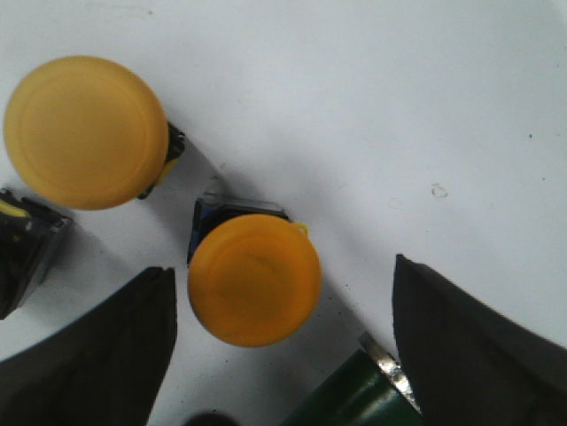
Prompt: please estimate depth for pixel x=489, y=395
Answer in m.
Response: 0.075 m.

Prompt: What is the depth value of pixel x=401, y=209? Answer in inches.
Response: 8.3 in.

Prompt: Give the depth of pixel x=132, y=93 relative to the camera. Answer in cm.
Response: 10.9 cm.

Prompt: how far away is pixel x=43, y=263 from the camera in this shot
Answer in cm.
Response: 16.0 cm.

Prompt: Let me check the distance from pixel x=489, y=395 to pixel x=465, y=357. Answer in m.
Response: 0.010 m.

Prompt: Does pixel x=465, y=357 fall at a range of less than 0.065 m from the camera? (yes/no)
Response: No.

